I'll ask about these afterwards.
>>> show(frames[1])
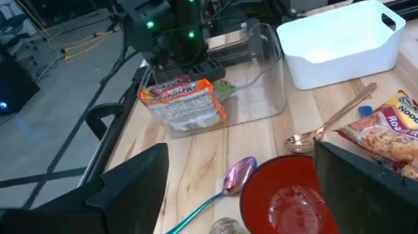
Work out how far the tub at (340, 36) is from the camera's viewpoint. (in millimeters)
Roughly 535 mm from the viewpoint.
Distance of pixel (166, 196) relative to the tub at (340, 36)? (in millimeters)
Just about 460 mm.
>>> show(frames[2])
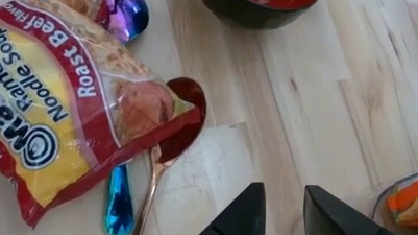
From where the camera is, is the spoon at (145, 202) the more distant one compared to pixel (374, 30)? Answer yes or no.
No.
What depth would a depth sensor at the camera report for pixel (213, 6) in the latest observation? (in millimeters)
Somewhere near 270 mm.
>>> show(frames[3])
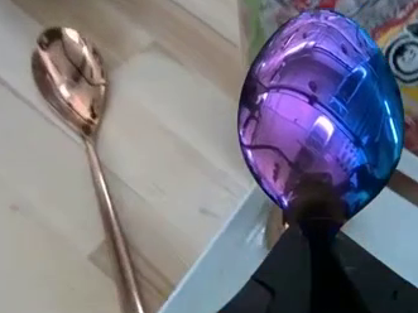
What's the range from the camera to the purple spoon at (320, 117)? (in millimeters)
Maybe 104 mm.
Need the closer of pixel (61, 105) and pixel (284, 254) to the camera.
pixel (284, 254)
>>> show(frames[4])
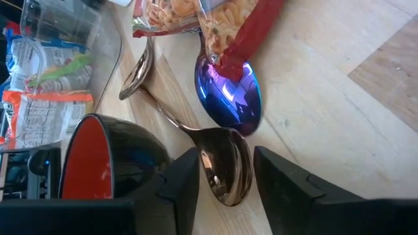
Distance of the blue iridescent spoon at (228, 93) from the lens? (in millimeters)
I'd estimate 115 mm.
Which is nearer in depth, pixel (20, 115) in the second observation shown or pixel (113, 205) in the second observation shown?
Pixel (20, 115) in the second observation shown.
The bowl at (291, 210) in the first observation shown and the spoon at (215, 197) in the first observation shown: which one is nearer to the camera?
Closer: the bowl
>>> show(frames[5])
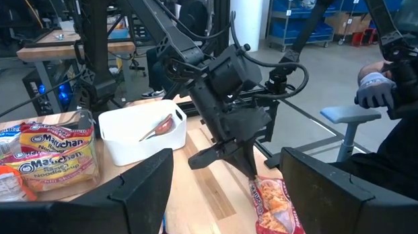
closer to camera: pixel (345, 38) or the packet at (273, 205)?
Closer: the packet at (273, 205)
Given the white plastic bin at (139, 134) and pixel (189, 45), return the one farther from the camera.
The white plastic bin at (139, 134) is farther.
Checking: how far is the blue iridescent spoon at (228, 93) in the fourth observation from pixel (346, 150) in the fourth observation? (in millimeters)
Looks like 61 mm.
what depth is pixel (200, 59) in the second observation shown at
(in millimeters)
295 mm from the camera.
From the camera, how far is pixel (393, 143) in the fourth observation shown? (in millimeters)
Around 70 mm.
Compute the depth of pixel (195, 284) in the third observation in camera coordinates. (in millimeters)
Maybe 223 mm.
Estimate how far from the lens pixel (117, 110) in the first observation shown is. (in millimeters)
Depth: 622 mm.
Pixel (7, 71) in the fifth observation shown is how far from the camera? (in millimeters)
Maybe 3899 mm.
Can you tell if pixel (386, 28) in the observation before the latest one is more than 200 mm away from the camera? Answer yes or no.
No.
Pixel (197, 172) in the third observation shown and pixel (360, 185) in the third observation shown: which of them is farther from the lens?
Pixel (197, 172) in the third observation shown sits farther back.
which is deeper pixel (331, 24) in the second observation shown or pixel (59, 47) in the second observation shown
The farther one is pixel (331, 24) in the second observation shown.
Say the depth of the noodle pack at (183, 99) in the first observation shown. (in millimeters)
Estimated at 456 mm.
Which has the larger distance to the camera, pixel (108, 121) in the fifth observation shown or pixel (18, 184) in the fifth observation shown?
Pixel (108, 121) in the fifth observation shown is further away.
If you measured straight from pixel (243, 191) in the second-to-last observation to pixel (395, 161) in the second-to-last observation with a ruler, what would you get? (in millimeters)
Approximately 64 mm.
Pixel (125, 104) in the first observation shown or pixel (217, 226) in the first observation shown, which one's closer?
Pixel (217, 226) in the first observation shown, by the look of it.
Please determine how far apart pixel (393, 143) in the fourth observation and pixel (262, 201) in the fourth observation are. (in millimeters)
Around 54 mm.
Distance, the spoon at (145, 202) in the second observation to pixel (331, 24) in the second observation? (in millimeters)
approx 262 mm
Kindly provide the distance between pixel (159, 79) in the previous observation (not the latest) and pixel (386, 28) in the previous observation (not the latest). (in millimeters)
roughly 148 mm
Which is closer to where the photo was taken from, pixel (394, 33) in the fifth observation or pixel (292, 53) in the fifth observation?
Pixel (394, 33) in the fifth observation is nearer the lens.
